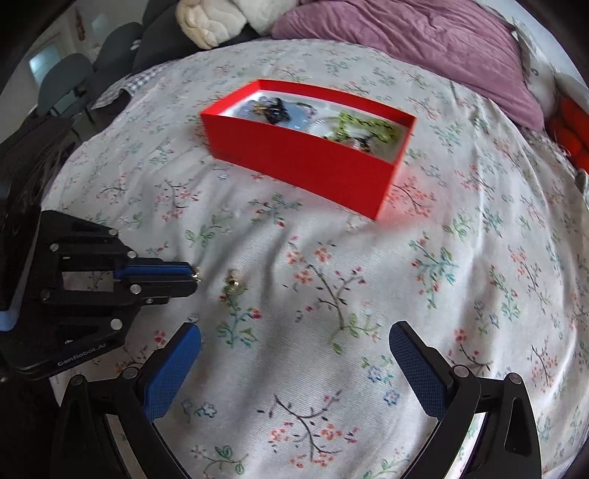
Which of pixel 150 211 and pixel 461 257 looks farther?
pixel 150 211

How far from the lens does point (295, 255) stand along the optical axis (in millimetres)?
154

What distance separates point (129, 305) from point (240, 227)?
3.84 inches

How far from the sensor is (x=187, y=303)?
0.477 ft

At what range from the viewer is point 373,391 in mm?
107

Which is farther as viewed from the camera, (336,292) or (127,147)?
(127,147)

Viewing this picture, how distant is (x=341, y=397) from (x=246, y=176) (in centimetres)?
18.7

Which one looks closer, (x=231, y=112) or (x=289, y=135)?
(x=289, y=135)

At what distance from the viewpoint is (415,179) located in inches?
7.39

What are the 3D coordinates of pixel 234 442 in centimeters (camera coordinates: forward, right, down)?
(9.4, -3.5, 10.3)

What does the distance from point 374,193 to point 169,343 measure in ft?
0.499

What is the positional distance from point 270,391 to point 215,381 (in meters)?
0.033

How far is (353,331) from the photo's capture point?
0.127 metres

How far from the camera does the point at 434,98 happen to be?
0.781 feet

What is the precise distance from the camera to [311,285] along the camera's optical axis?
0.144 m

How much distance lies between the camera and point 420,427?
3.72 inches

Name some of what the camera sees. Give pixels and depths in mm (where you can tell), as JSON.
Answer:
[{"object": "purple pillow", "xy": [404, 37]}, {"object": "red jewelry box", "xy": [305, 166], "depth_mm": 161}, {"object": "earring", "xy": [198, 273], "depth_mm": 156}]

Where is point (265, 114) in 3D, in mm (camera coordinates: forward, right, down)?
(174, -27, -131)
